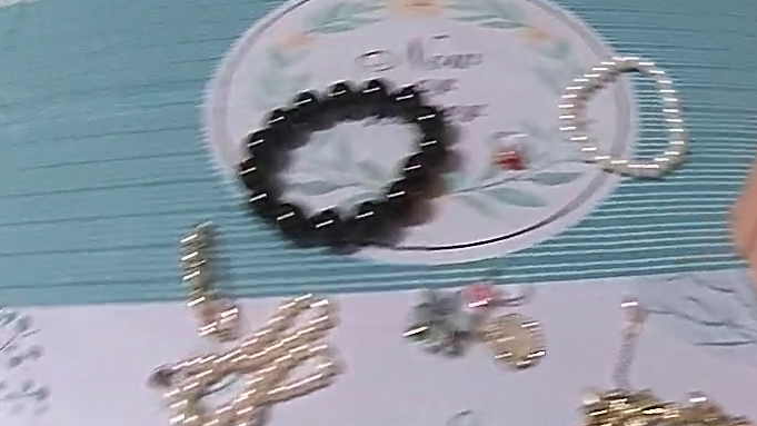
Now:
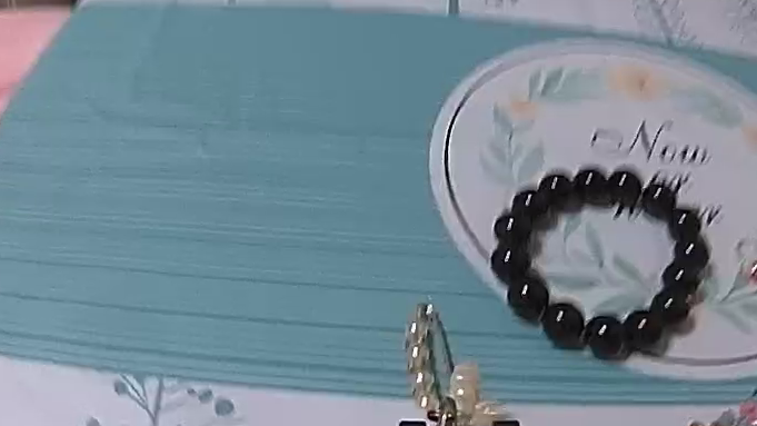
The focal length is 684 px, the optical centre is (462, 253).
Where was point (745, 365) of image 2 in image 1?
[486, 248]
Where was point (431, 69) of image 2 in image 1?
[224, 22]
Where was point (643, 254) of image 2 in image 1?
[390, 155]
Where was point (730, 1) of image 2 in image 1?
out of view
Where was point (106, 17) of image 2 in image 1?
out of view
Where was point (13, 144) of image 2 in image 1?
out of view
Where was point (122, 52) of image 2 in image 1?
out of view
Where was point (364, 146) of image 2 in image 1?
[154, 97]
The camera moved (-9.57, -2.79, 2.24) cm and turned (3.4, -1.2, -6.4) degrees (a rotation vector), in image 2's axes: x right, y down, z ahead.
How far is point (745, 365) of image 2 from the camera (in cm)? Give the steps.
In image 1: (486, 248)
Lens distortion: too large to triangulate
Estimated depth ≈ 24.6 cm
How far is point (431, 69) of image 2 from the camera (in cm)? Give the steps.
In image 1: (224, 22)
Lens distortion: too large to triangulate
Estimated depth ≈ 33.5 cm
